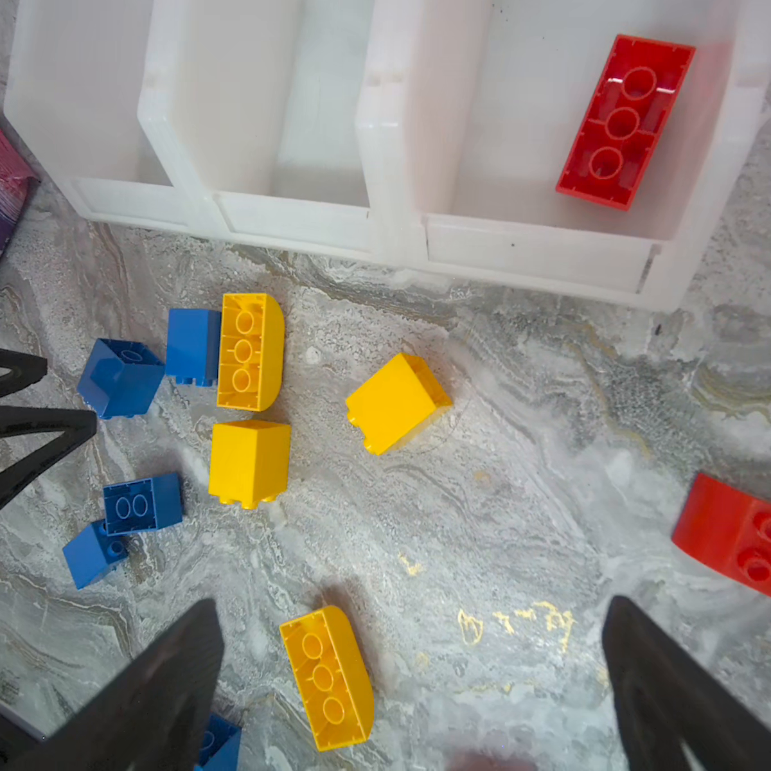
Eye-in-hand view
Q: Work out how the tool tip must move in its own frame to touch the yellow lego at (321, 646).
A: 4.7 cm left, 14.2 cm down, 8.9 cm forward
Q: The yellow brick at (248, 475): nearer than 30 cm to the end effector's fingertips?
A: yes
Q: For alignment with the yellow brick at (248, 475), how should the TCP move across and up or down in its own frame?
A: 8.9 cm left, 6.5 cm down
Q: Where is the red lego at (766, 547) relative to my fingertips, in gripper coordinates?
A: 14.1 cm right, 4.3 cm down, 6.3 cm forward
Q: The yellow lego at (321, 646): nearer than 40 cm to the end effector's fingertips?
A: yes
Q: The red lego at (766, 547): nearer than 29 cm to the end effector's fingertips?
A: yes
